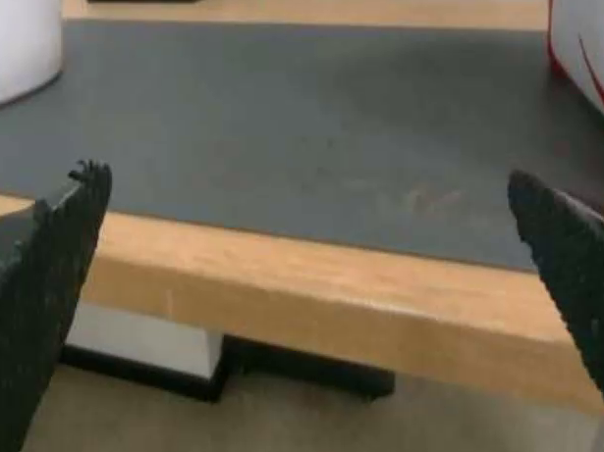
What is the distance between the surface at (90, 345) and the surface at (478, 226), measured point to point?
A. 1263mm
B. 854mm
A
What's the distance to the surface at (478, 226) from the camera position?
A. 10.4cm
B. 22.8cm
B
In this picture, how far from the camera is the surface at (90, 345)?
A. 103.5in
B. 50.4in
B
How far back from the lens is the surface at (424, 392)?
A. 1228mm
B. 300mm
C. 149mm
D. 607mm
A
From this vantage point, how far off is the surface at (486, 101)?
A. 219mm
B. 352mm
B
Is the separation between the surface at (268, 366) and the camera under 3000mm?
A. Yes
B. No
A
